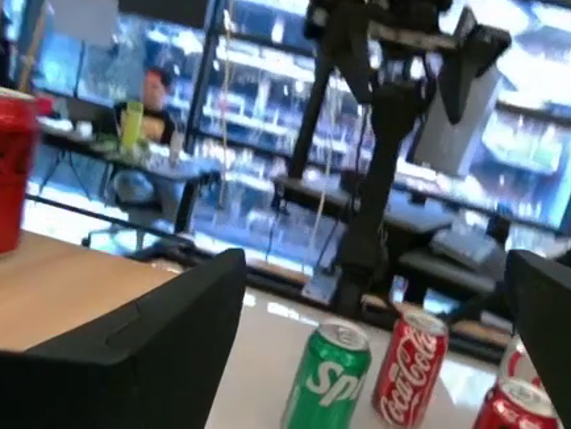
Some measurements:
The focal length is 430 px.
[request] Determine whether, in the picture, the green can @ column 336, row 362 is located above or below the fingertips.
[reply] Below
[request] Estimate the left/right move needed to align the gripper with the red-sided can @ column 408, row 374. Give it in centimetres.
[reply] Right 8.3 cm
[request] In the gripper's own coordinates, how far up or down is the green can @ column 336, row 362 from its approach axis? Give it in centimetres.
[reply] Down 21.4 cm
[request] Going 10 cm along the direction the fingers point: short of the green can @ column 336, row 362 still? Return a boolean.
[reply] True
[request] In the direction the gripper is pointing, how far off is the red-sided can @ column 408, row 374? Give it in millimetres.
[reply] Around 279 mm
